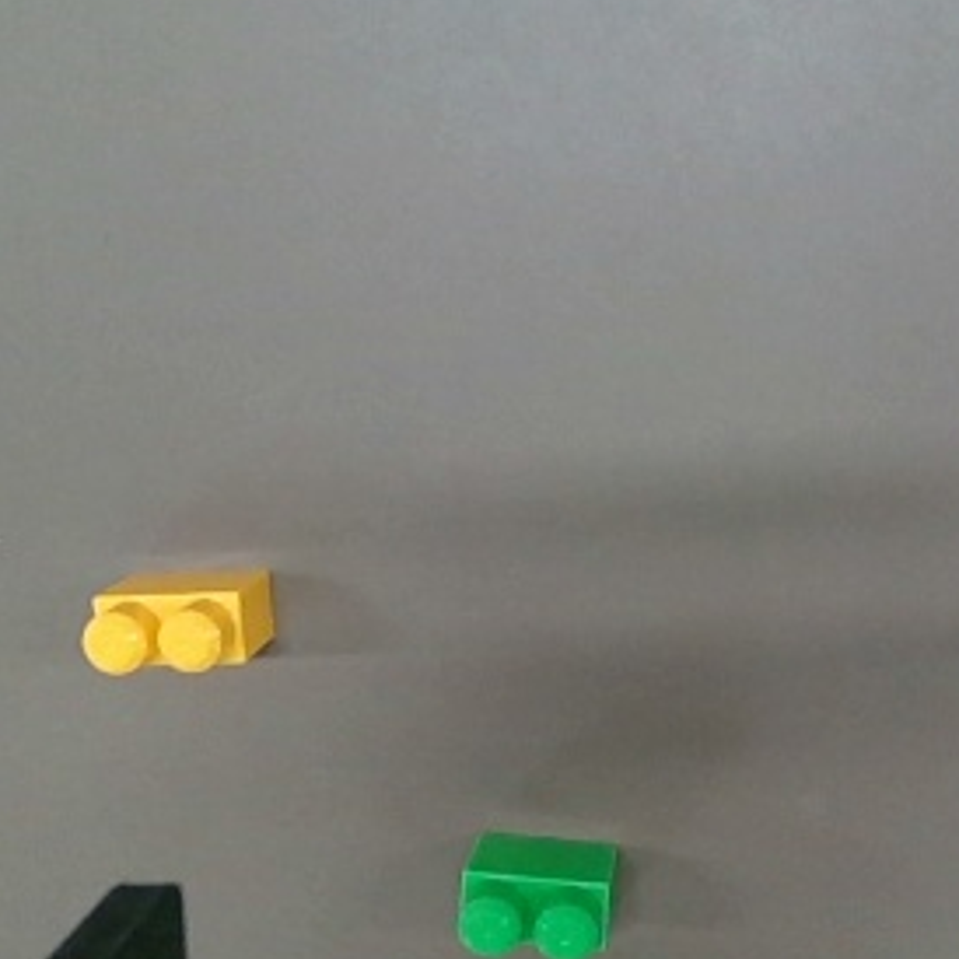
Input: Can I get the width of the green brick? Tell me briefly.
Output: Measured across, the green brick comes to 2.5 inches.
